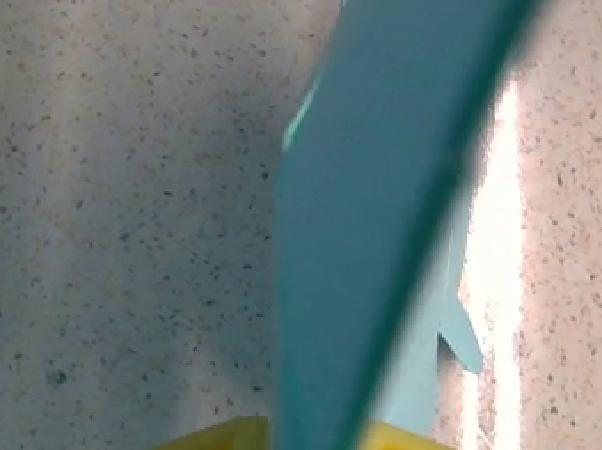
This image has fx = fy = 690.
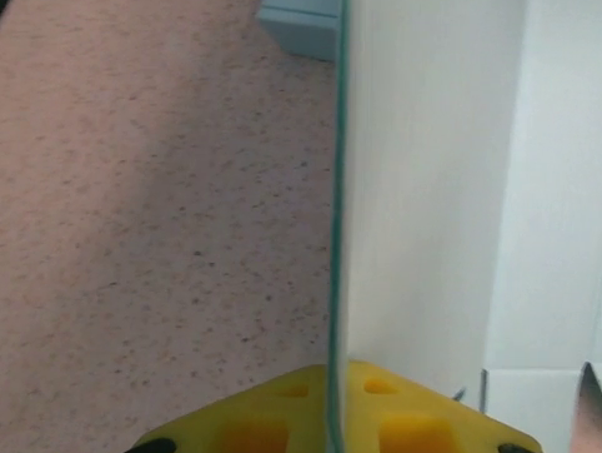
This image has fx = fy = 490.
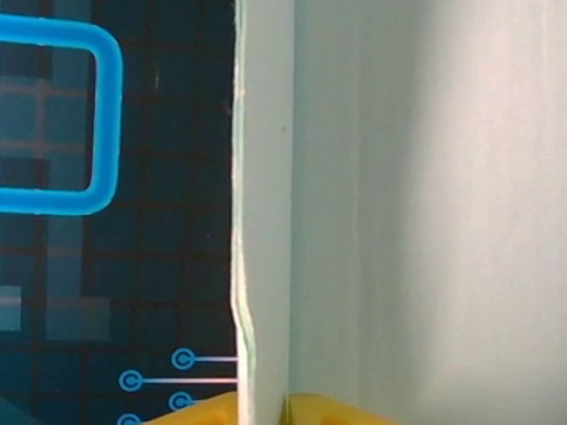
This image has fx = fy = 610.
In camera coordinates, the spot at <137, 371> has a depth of 0.464 m.
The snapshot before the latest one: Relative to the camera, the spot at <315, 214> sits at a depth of 0.259 m.
